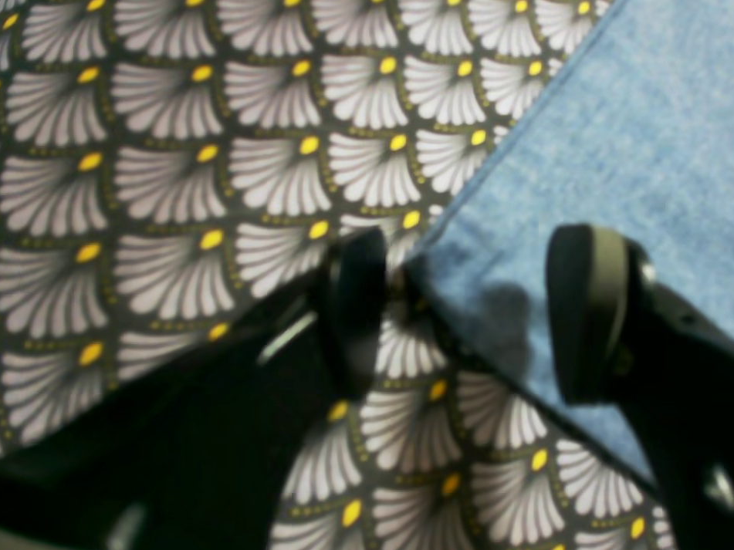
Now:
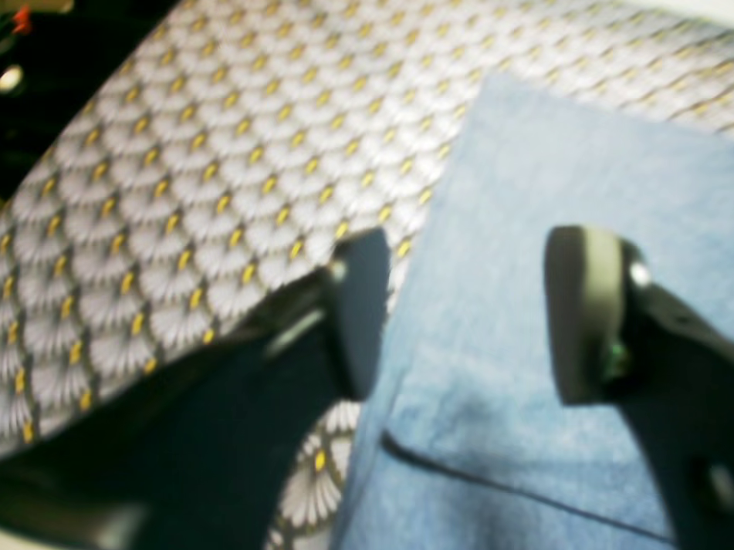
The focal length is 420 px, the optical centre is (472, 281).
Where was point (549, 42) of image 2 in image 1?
out of view
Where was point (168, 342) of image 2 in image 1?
out of view
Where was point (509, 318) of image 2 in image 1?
out of view
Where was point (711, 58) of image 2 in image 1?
out of view
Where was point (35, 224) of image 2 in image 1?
out of view
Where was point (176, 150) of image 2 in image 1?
out of view
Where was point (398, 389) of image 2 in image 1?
out of view
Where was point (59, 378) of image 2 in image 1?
out of view
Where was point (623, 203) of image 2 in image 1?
out of view
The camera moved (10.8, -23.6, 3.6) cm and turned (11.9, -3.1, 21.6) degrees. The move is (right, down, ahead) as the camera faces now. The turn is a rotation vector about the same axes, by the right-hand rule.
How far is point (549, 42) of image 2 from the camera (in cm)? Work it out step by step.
In image 1: out of view, so can't triangulate
Depth by eye: about 34.4 cm
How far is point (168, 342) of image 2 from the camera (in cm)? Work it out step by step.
In image 1: out of view, so can't triangulate
Depth by eye: about 21.0 cm
